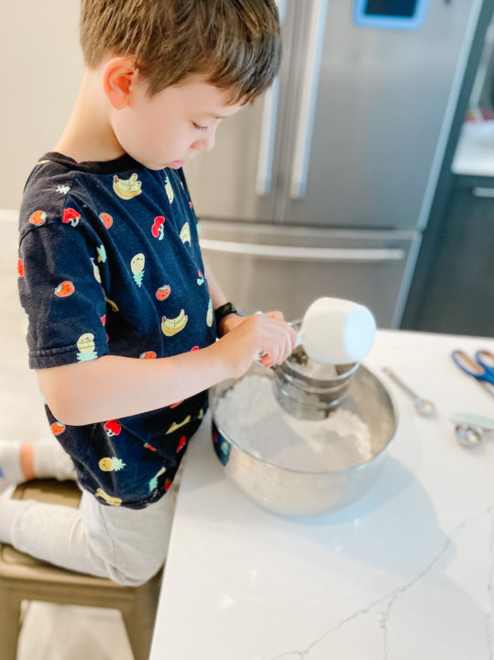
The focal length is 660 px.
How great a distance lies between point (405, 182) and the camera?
2.00 meters

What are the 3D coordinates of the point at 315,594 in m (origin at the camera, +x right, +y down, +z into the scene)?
(0.08, 0.29, 0.74)

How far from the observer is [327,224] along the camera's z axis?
208 centimetres

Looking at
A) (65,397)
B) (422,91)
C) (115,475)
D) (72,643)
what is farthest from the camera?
(422,91)

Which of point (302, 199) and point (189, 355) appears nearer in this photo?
point (189, 355)

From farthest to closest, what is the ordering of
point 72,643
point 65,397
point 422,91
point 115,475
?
point 422,91 → point 72,643 → point 115,475 → point 65,397

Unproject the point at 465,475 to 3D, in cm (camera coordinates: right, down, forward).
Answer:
(30, 20, 91)

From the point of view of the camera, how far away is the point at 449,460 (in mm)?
930

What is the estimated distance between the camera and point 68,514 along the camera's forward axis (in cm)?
105

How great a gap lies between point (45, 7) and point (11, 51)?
8.4 inches

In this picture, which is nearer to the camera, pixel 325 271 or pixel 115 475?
pixel 115 475

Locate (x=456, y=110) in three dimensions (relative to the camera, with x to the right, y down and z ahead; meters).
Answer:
(0.61, -0.64, 1.92)

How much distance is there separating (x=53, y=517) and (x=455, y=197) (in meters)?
1.55

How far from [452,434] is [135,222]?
55 cm

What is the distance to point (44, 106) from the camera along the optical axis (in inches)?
95.0

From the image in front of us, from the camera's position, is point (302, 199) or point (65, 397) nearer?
point (65, 397)

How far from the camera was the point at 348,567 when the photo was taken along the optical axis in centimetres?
77

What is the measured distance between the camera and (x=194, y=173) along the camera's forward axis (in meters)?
1.97

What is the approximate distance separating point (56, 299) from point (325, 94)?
4.58 ft

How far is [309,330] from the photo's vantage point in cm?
84

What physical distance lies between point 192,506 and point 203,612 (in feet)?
0.47

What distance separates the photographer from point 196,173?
197 centimetres

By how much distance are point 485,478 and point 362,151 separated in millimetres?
1263
